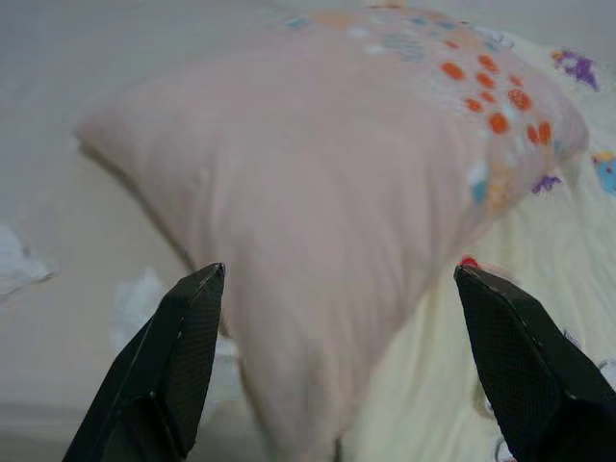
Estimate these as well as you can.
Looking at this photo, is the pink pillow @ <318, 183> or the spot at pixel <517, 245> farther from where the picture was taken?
spot at pixel <517, 245>
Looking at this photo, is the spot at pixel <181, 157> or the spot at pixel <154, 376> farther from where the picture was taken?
spot at pixel <181, 157>
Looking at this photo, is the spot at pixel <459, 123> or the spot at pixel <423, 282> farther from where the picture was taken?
spot at pixel <459, 123>
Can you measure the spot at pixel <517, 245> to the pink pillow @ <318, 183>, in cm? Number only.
30.8
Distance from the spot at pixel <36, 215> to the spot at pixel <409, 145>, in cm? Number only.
37.2
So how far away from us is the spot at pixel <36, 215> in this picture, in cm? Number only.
39.4
